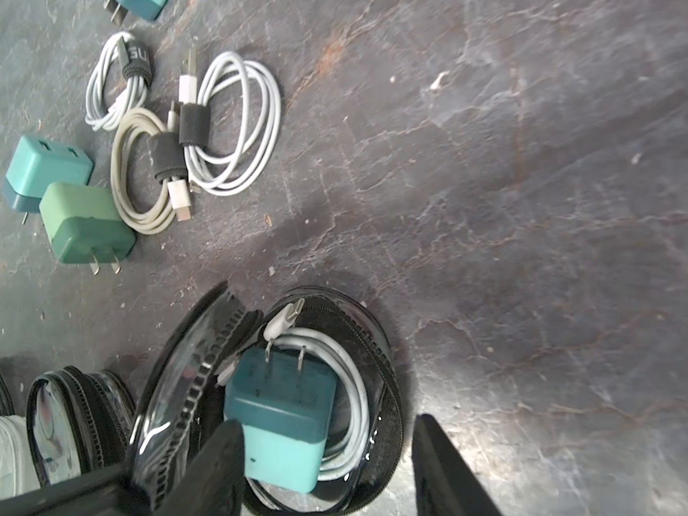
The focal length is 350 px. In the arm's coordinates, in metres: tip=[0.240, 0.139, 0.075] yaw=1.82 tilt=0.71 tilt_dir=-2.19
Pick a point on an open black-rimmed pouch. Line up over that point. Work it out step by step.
Open black-rimmed pouch: pixel (379, 378)
Where the gripper would land: (394, 387)
Error right in the picture ≈ -0.007 m
Error up in the picture ≈ 0.003 m
Picture right, in the arm's axes = (cos(yaw), sin(yaw)) = (cos(1.82), sin(1.82)) = (-0.247, 0.969)
Picture up, in the arm's axes = (-sin(yaw), cos(yaw)) = (-0.969, -0.247)
Move = error right × picture right + error up × picture up = -0.007 × (-0.247, 0.969) + 0.003 × (-0.969, -0.247) = (-0.001, -0.008) m
New position = tip + move = (0.240, 0.139) + (-0.001, -0.008) = (0.239, 0.131) m
Length of the move = √((-0.001)² + (-0.008)²) = 0.008 m
Lined up before the move (within 0.02 m)? 0.008 < 0.02, so yes
